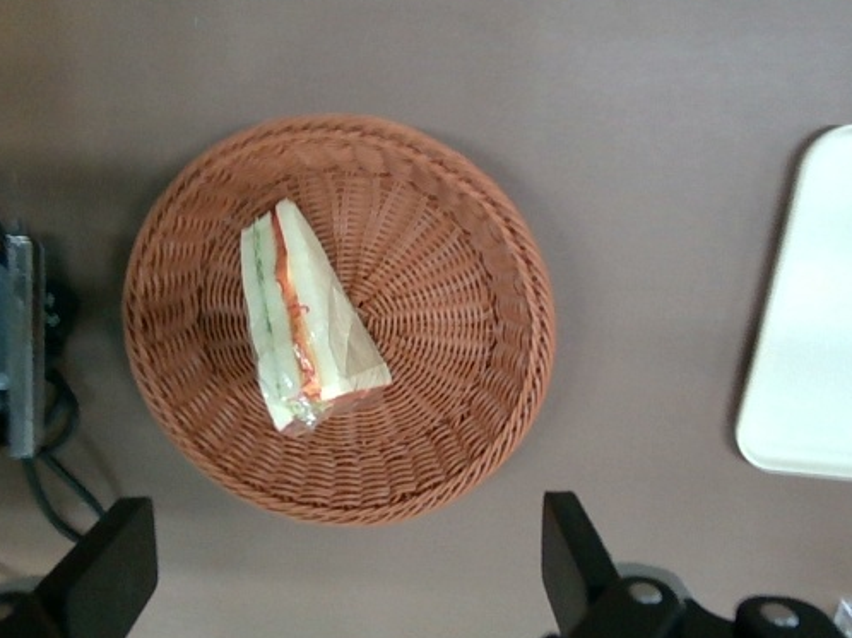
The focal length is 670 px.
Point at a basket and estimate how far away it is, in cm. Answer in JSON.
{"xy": [449, 397], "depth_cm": 49.2}
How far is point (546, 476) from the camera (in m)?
0.529
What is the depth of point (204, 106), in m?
0.463
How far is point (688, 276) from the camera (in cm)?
48.3
